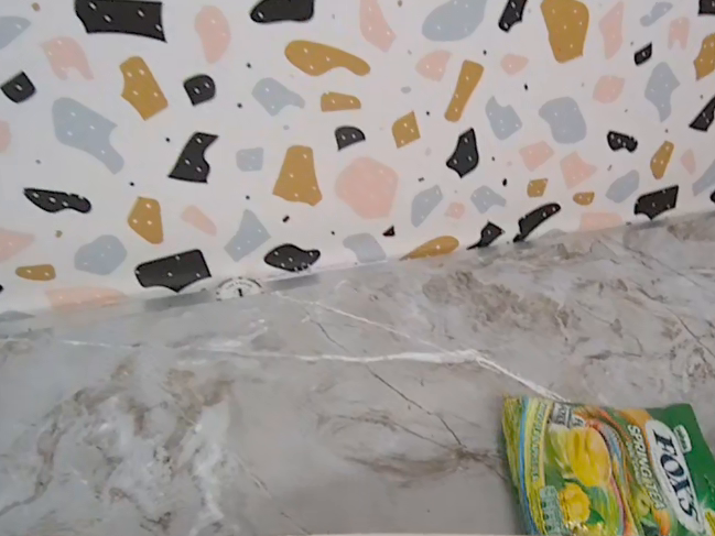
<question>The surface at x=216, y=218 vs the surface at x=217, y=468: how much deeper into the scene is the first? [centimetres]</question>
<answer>about 13 cm</answer>
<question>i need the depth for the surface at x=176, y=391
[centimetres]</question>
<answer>about 56 cm</answer>
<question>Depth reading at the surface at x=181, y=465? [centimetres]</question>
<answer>about 51 cm</answer>
